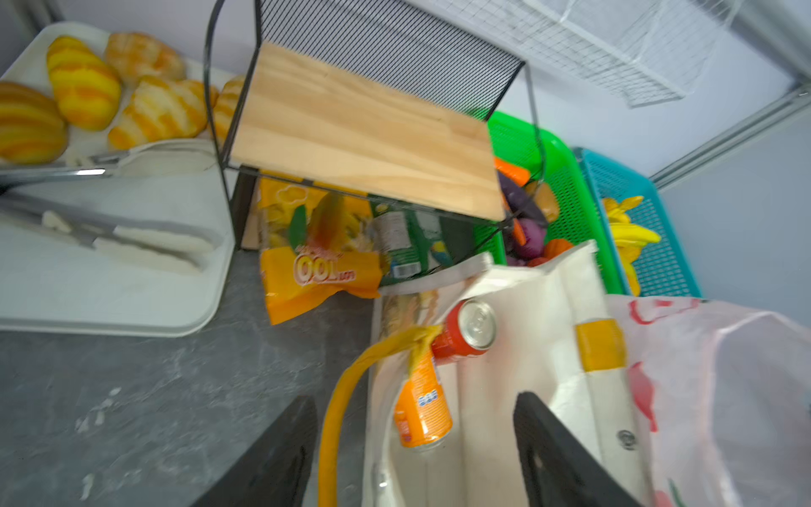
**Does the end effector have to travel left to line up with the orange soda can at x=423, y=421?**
No.

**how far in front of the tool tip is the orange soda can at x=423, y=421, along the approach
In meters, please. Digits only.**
0.137

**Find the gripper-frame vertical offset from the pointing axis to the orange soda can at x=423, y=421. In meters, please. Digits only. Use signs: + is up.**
-0.208

